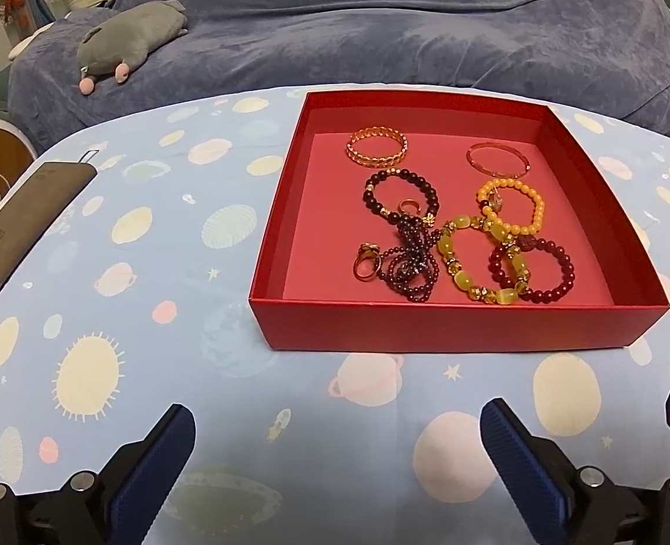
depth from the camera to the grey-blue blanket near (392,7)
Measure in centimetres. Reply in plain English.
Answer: The grey-blue blanket near (392,7) sits about 91.9 cm away.
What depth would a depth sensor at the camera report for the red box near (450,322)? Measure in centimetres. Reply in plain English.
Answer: The depth is 16.5 cm.
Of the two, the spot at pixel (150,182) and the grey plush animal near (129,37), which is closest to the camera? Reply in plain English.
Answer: The spot at pixel (150,182), I think.
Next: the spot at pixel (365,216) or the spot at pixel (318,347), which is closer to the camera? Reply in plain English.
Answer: The spot at pixel (318,347) is in front.
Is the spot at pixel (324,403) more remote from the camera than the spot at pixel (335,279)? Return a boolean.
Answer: False
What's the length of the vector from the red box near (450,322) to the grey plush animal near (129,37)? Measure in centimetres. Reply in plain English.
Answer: Around 112.3 cm.
